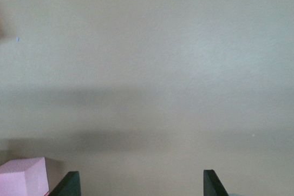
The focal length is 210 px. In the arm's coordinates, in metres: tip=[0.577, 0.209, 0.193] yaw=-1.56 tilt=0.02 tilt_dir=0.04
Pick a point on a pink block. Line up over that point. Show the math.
Pink block: pixel (15, 183)
Spot straight below the gripper: (148, 120)
Error right in the picture: about -0.196 m
Error up in the picture: about -0.079 m
Picture right, in the arm's axes = (cos(yaw), sin(yaw)) = (cos(-1.56), sin(-1.56)) = (0.011, -1.000)
Picture up, in the arm's axes = (-sin(yaw), cos(yaw)) = (1.000, 0.011)
Move = error right * picture right + error up * picture up = -0.196 * (0.011, -1.000) + (-0.079) * (1.000, 0.011) = (-0.081, 0.195) m
New position = tip + move = (0.577, 0.209) + (-0.081, 0.195) = (0.496, 0.404) m
Length of the move = sqrt((-0.081)^2 + 0.195^2) = 0.211 m
Already lined up (within 0.02 m)? 0.211 >= 0.02, so no
